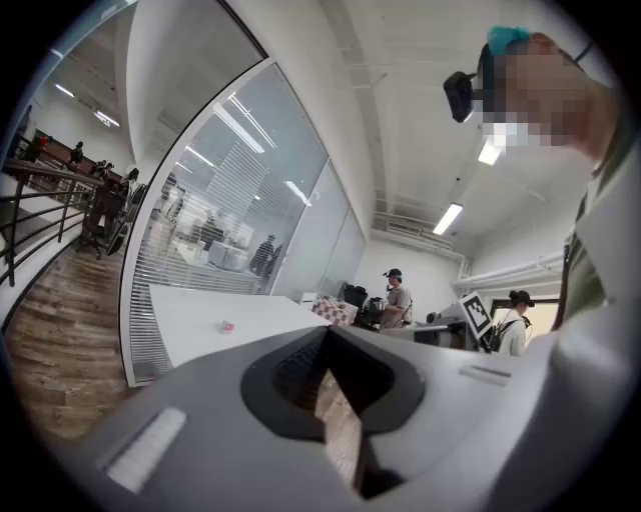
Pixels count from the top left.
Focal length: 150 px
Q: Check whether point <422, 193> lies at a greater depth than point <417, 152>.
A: yes
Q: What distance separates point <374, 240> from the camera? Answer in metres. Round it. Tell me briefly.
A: About 4.3 m.
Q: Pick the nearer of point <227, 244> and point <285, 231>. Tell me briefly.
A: It looks like point <227, 244> is nearer.
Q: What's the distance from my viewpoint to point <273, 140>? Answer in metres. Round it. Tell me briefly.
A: I'd say 0.9 m.
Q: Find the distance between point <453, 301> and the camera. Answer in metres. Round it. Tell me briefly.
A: I'd say 3.0 m.
